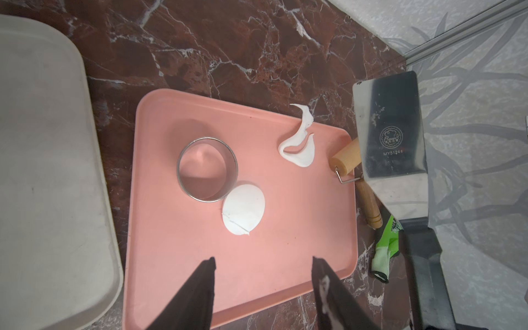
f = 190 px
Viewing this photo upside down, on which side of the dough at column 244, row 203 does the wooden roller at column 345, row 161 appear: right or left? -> left
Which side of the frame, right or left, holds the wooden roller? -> right
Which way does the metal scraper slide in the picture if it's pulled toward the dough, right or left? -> left
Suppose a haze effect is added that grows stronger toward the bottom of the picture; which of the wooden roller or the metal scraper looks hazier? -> the wooden roller
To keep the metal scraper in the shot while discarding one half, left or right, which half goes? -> left
